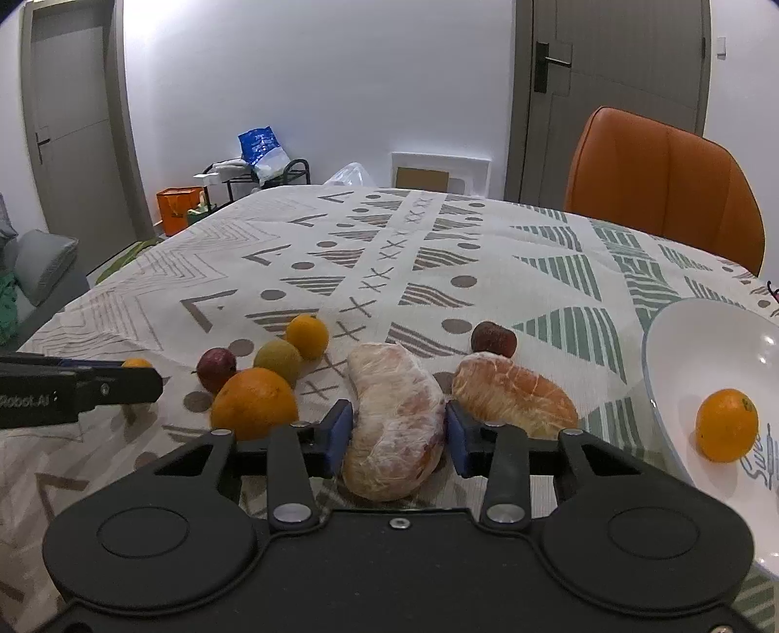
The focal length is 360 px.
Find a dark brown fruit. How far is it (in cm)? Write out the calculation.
Location: (493, 339)
Endpoints: (471, 335), (517, 342)
Span in the image = sqrt((517 - 471)^2 + (342 - 335)^2) = 47 px
Real span: about 2.6 cm
Depth = focal length * real span / span in the image = 360 * 2.6 / 47 = 19.9 cm
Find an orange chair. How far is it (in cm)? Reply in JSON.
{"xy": [662, 185], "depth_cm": 53.7}
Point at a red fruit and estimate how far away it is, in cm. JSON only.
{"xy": [217, 368], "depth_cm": 17.3}
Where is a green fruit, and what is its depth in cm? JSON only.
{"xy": [279, 359], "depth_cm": 17.7}
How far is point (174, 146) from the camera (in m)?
1.919
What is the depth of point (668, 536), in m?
0.041
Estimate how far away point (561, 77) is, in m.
1.150
